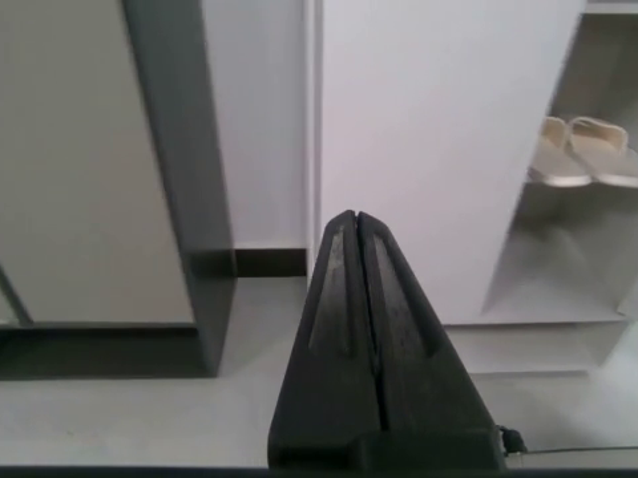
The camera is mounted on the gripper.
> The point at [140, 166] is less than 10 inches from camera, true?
no
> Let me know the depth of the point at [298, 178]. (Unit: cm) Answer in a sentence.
The camera is separated from the point at [298, 178] by 77.1 centimeters.
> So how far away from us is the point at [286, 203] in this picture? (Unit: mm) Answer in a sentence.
The point at [286, 203] lies at roughly 797 millimeters from the camera.
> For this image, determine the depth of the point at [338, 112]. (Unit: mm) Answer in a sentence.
In camera coordinates, the point at [338, 112] has a depth of 437 millimeters.
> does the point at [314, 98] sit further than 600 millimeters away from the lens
no
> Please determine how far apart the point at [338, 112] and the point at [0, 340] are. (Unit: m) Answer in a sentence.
The point at [338, 112] and the point at [0, 340] sit about 0.647 meters from each other.
